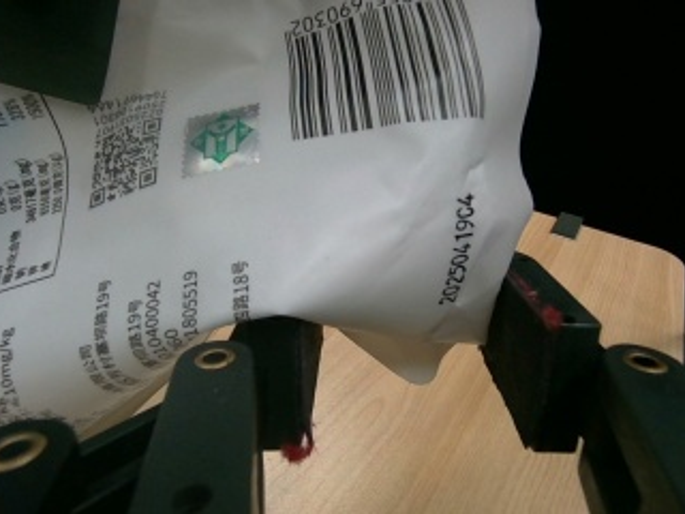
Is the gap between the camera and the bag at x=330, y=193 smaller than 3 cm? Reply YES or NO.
NO
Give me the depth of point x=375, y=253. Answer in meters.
0.066 m
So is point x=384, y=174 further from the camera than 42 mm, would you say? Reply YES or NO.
YES
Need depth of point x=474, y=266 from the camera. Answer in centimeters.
7.3 cm
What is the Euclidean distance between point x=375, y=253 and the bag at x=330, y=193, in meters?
0.011 m
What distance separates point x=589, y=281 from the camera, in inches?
13.4 in
